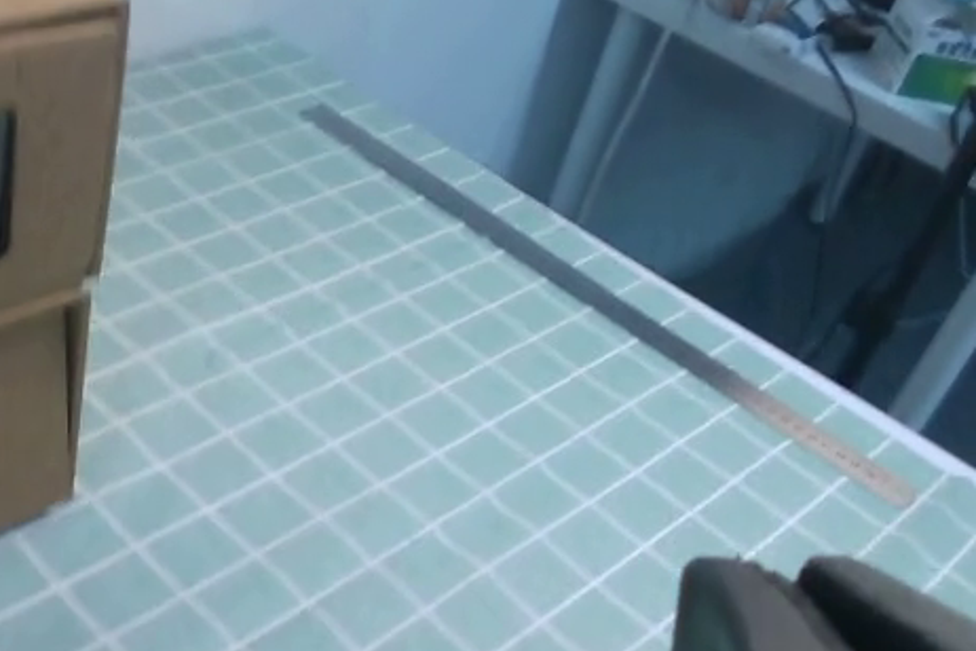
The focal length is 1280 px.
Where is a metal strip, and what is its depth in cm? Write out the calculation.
Position in the image: (617, 301)
Opposite edges: (308, 108), (912, 502)
Size in the image = √((912 − 308)² + (502 − 108)²) = 721 px
Actual size ≈ 51.0 cm
Distance from the camera = focal length × actual size ÷ size in the image = 1280 × 51.0 ÷ 721 = 90.5 cm
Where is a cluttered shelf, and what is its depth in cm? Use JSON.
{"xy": [805, 7], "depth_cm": 128.0}
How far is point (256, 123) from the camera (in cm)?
97.1
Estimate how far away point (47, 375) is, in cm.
59.1
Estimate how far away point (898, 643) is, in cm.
9.8
